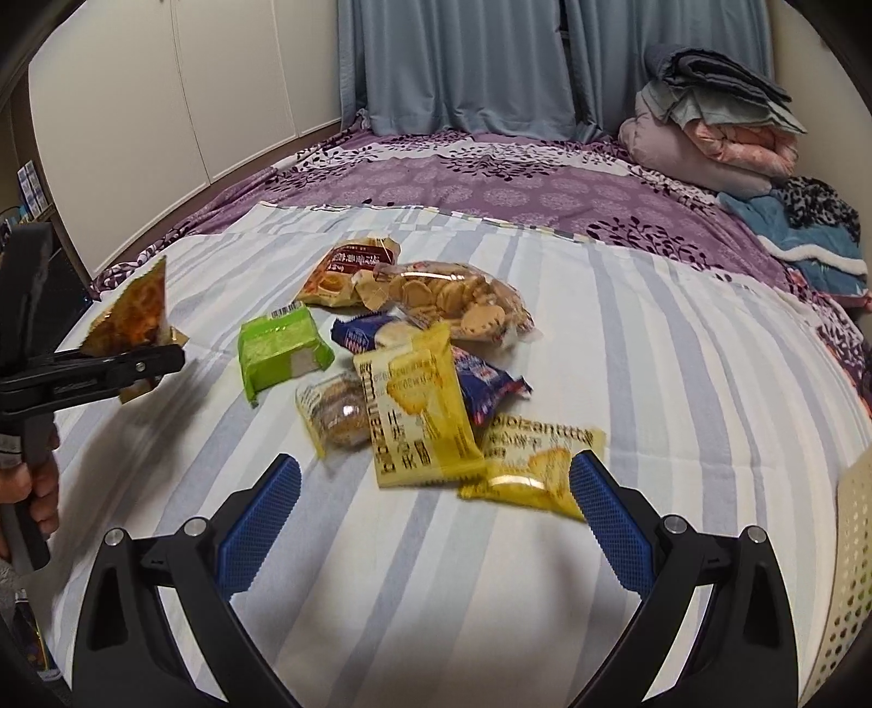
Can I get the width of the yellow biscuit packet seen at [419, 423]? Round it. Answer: around 5 cm
